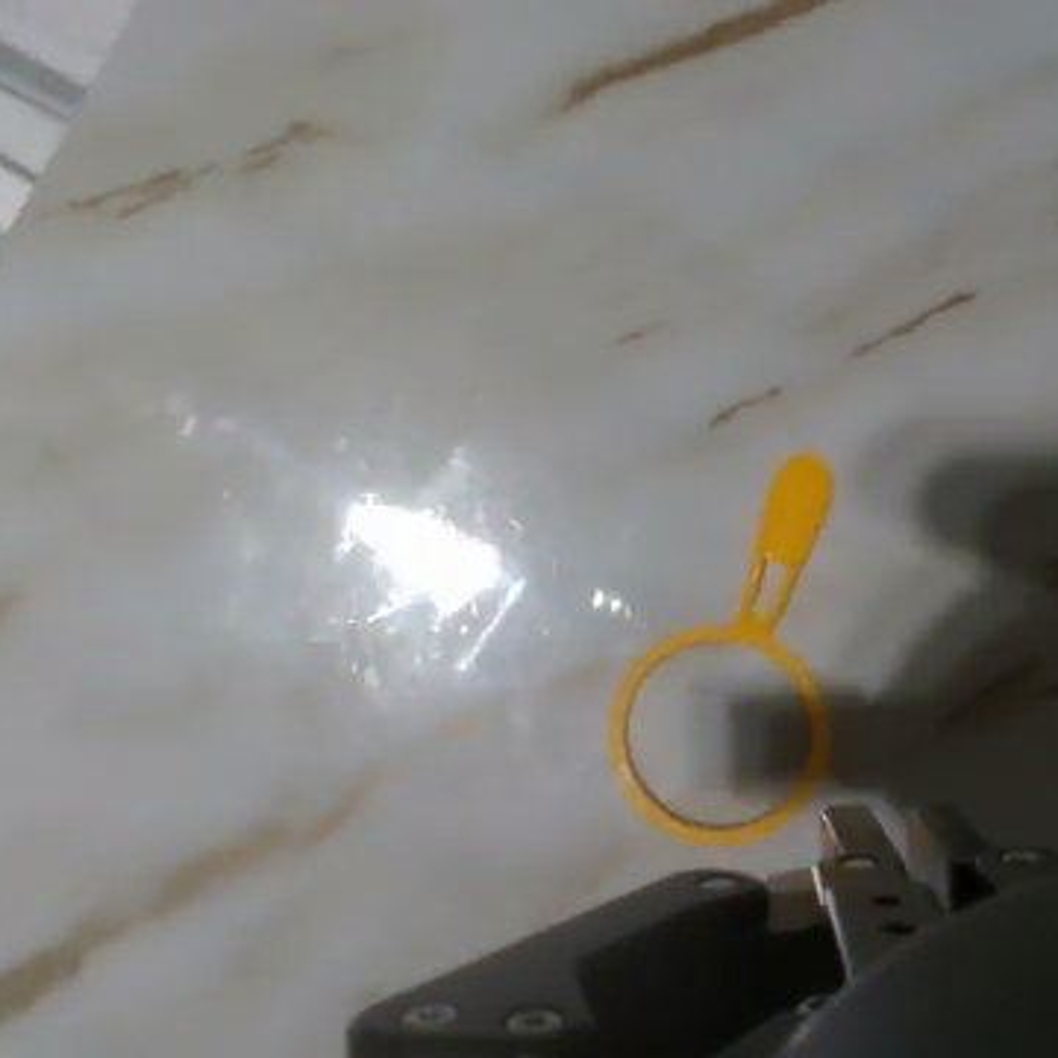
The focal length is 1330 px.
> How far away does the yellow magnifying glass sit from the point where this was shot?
I'd estimate 36.7 centimeters.
